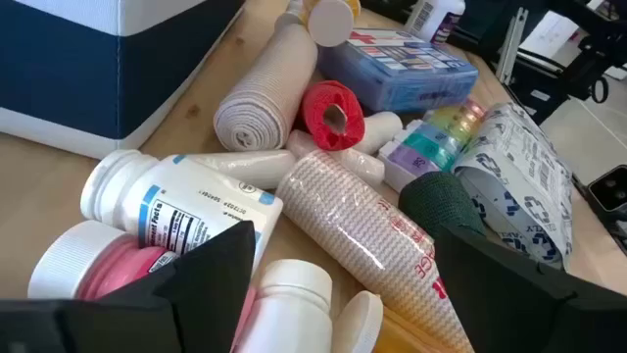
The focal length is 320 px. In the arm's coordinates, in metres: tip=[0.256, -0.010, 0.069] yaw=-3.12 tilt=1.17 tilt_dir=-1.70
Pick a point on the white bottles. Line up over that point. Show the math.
White bottles: pixel (292, 312)
Spot straight below the gripper: (301, 298)
Gap right in the image ≈ -0.004 m
Gap up in the image ≈ -0.008 m
Image right, in the arm's axes = (cos(yaw), sin(yaw)) = (cos(-3.12), sin(-3.12)) = (-1.000, -0.022)
Image up, in the arm's axes = (-sin(yaw), cos(yaw)) = (0.022, -1.000)
Move = gap right * image right + gap up * image up = -0.004 * (-1.000, -0.022) + (-0.008) * (0.022, -1.000) = (0.004, 0.008) m
Target = tip + move = (0.256, -0.010) + (0.004, 0.008) = (0.260, -0.002) m
Distance to move = sqrt(0.004^2 + 0.008^2) = 0.009 m
Lined up already (within 0.02 m)? 0.009 < 0.02, so yes
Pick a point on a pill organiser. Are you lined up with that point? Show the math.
Pill organiser: pixel (442, 137)
Spot straight below the gripper: (301, 298)
Gap right in the image ≈ 0.138 m
Gap up in the image ≈ 0.183 m
Image right, in the arm's axes = (cos(yaw), sin(yaw)) = (cos(-3.12), sin(-3.12)) = (-1.000, -0.022)
Image up, in the arm's axes = (-sin(yaw), cos(yaw)) = (0.022, -1.000)
Move = gap right * image right + gap up * image up = 0.138 * (-1.000, -0.022) + 0.183 * (0.022, -1.000) = (-0.134, -0.186) m
Target = tip + move = (0.256, -0.010) + (-0.134, -0.186) = (0.122, -0.196) m
Distance to move = sqrt((-0.134)^2 + (-0.186)^2) = 0.229 m
Lined up (within 0.02 m)? 0.229 >= 0.02, so no
